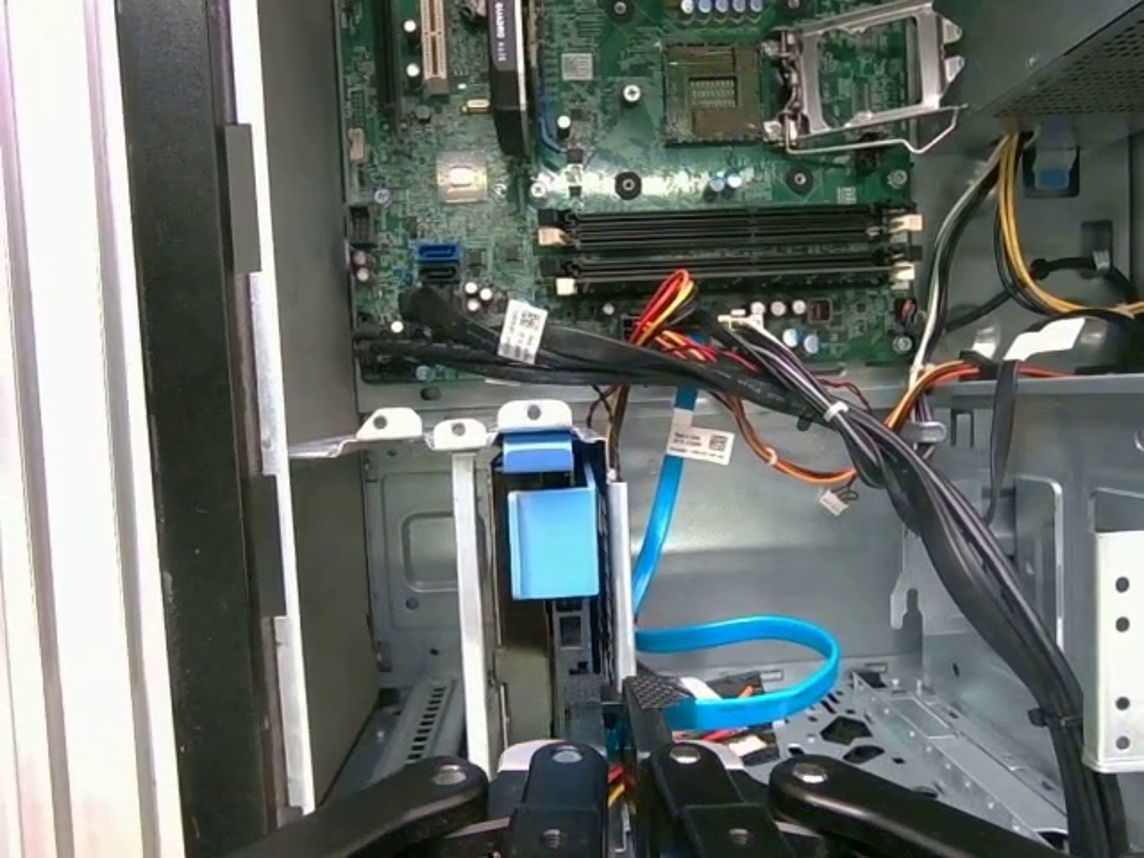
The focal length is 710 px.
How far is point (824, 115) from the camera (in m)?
0.303
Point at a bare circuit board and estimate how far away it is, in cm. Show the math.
Pixel: (633, 151)
Edges: (345, 182), (908, 182)
Size in the image = 908 - 345 = 563 px
Actual size: about 24.3 cm
Depth = focal length * actual size / size in the image = 710 * 24.3 / 563 = 30.6 cm
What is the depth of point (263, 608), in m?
0.157
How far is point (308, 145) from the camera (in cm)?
25.4
